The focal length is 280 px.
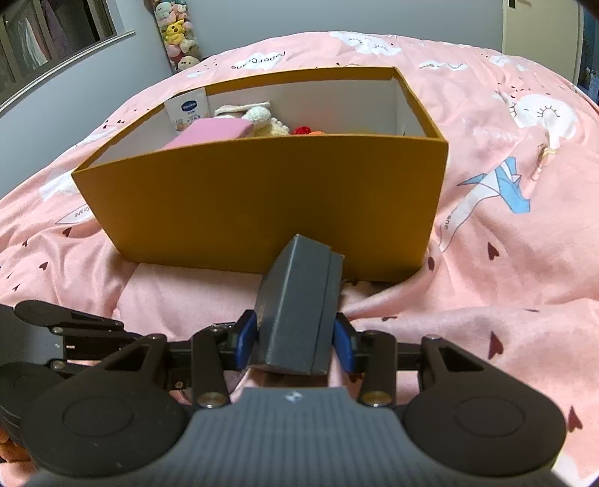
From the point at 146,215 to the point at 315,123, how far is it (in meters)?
0.234

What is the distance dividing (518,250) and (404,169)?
0.396 ft

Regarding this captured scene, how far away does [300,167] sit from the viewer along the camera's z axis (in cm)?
14.9

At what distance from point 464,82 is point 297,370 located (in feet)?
1.817

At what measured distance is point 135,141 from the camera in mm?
269

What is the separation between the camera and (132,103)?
0.718 meters

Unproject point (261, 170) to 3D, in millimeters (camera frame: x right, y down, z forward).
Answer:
(-19, -47, 155)

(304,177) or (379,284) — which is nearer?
(304,177)

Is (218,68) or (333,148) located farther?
(218,68)

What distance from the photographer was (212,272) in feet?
0.791

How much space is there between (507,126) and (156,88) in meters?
1.011

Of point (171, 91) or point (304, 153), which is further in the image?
point (171, 91)

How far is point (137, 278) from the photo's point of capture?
252mm

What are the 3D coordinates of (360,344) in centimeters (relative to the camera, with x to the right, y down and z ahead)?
(2.4, 3.3, 9.7)

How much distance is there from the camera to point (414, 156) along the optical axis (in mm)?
129

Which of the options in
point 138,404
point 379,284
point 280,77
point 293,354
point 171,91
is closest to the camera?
point 138,404

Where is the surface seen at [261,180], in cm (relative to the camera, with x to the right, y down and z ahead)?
(-2.0, -4.2, 16.1)

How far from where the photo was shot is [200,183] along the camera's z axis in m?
0.171

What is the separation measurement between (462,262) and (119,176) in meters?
0.286

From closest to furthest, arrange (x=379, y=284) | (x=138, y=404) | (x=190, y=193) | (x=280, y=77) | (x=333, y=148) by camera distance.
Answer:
(x=138, y=404) < (x=333, y=148) < (x=190, y=193) < (x=379, y=284) < (x=280, y=77)

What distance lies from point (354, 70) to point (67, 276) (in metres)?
0.396

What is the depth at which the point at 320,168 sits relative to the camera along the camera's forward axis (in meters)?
0.147

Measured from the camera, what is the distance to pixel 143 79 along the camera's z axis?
1.560m
